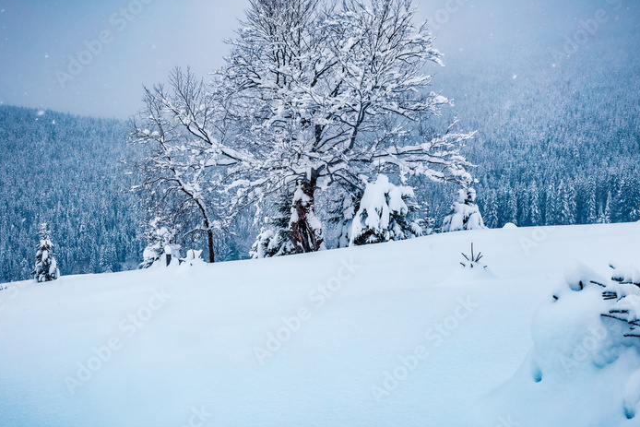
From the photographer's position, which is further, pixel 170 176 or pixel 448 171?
pixel 170 176

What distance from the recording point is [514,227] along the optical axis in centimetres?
1063

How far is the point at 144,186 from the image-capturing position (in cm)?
1463

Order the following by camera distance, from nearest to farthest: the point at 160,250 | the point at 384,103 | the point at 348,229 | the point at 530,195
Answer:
the point at 384,103 → the point at 348,229 → the point at 160,250 → the point at 530,195

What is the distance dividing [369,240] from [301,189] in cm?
277

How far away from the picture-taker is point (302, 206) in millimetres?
13129

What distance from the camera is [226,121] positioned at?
13.5 m

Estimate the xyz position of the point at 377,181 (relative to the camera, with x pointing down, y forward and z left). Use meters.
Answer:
(-1.00, 11.64, -1.74)

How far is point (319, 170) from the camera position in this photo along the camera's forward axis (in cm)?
1271

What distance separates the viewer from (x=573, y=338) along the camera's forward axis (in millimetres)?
2918

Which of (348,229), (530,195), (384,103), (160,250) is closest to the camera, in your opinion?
(384,103)

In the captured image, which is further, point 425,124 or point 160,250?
point 160,250

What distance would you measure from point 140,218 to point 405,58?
19.5 m

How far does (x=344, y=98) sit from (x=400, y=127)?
2.34 meters

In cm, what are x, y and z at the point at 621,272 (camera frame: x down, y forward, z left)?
(44, 282, -227)

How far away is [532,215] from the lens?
7253cm

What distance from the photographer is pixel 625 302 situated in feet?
8.79

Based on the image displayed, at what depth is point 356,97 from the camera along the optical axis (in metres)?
11.2

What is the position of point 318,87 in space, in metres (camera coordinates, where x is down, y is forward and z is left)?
(-4.16, 12.64, 0.03)

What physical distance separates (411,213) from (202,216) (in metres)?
9.53

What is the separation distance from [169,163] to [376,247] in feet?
24.2

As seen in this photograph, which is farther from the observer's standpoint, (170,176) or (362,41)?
(170,176)

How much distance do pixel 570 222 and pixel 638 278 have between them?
80103mm
